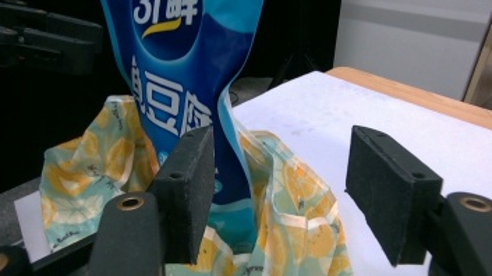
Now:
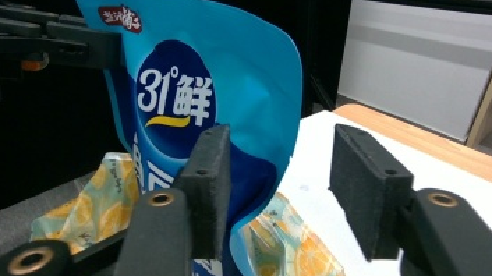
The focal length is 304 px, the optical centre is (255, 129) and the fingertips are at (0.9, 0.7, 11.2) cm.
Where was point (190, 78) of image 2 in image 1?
out of view
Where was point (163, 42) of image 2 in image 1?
out of view
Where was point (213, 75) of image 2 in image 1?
out of view
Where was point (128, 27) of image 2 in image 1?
out of view
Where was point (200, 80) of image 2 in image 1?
out of view
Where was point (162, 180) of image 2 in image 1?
[159, 86]
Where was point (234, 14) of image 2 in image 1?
out of view
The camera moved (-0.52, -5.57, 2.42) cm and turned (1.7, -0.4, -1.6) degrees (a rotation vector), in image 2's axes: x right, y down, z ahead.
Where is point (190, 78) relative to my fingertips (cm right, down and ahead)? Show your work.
In image 1: out of view, so can't triangulate
Depth by eye: about 16.5 cm
Right of the camera = (x - centre x) * depth / focal length = (190 - 255) * 16.5 / 304 = -3.5 cm
Down from the camera = (y - centre y) * depth / focal length = (78 - 129) * 16.5 / 304 = -2.8 cm
From the fingertips = (right, down, depth) - fingertips = (-3.5, -2.8, 16.5) - (0.9, 0.7, 11.2) = (-4.4, -3.5, 5.3) cm
Is that point where the fingertips would close? no
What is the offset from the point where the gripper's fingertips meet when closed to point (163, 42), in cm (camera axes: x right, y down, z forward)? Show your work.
In image 1: out of view, so can't triangulate
Depth by eye: about 16.7 cm
Right of the camera = (x - centre x) * depth / focal length = (163 - 255) * 16.7 / 304 = -5.1 cm
Down from the camera = (y - centre y) * depth / focal length = (42 - 129) * 16.7 / 304 = -4.8 cm
From the fingertips = (right, down, depth) - fingertips = (-5.1, -4.8, 16.7) - (0.9, 0.7, 11.2) = (-6.0, -5.5, 5.5) cm
Is that point where the fingertips would close? no
